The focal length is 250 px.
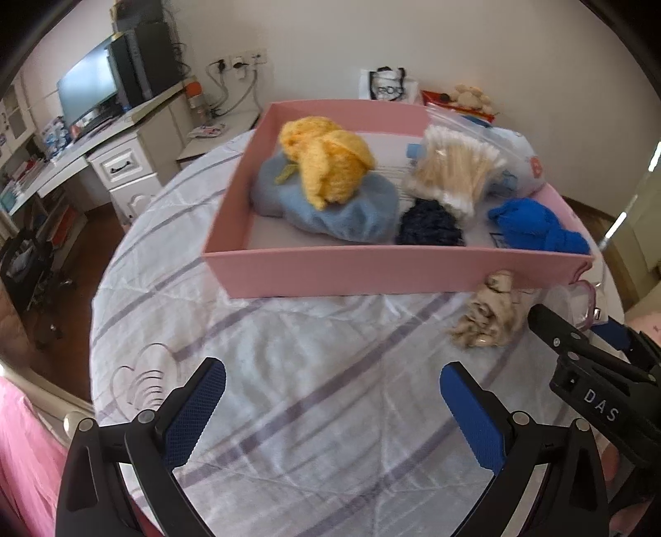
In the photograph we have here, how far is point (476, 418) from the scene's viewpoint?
0.072 meters

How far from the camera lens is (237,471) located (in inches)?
4.91

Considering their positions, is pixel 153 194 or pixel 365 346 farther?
pixel 153 194

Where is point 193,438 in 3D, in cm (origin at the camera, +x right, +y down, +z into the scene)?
(-4.9, 5.2, 7.2)

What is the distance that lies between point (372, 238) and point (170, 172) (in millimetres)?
1139

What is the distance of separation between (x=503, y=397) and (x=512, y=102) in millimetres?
1653

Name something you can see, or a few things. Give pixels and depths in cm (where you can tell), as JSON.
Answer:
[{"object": "blue knit", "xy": [533, 225], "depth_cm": 16.4}, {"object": "monitor", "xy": [87, 91]}, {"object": "yellow knit", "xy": [331, 165], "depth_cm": 15.3}, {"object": "navy scrunchie", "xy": [430, 225], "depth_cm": 17.0}, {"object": "light blue cloth", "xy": [351, 211], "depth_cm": 17.1}, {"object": "box", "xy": [372, 269], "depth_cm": 15.6}]

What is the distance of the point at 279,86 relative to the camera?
0.985 meters

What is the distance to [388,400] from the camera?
0.150 metres

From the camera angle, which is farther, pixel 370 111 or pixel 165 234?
pixel 370 111

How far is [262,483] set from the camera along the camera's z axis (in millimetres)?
122

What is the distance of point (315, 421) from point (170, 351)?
11.8cm

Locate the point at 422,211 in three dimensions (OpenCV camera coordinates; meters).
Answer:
(0.068, -0.060, 0.182)

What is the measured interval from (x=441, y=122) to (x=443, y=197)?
0.085m

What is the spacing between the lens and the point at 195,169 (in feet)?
0.932

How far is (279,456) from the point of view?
132 mm

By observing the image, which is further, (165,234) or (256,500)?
(165,234)

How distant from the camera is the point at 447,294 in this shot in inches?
7.34
